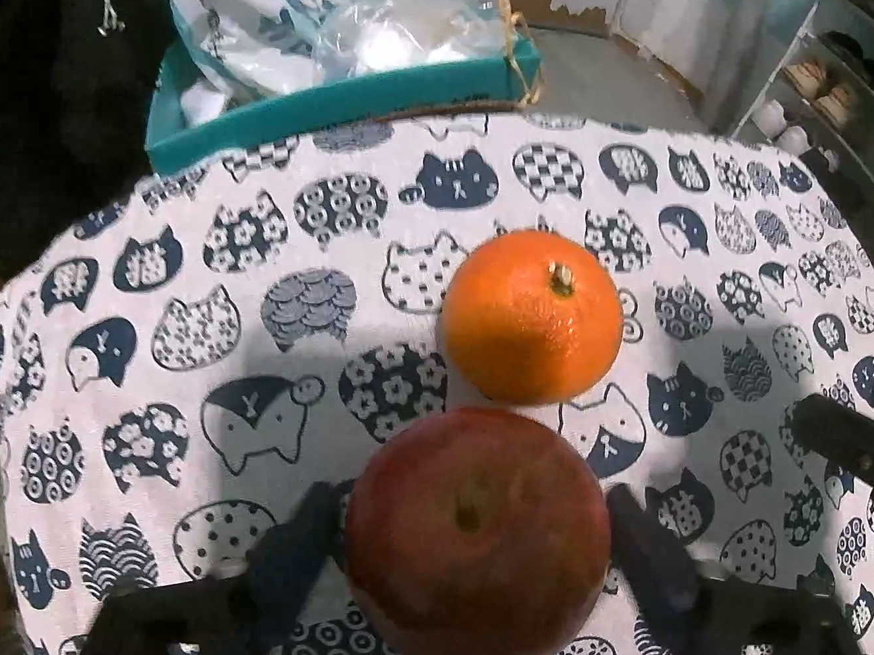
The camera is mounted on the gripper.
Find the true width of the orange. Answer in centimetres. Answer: 5.9
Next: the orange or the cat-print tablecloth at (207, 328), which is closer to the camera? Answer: orange
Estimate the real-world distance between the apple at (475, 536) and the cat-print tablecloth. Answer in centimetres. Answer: 13.5
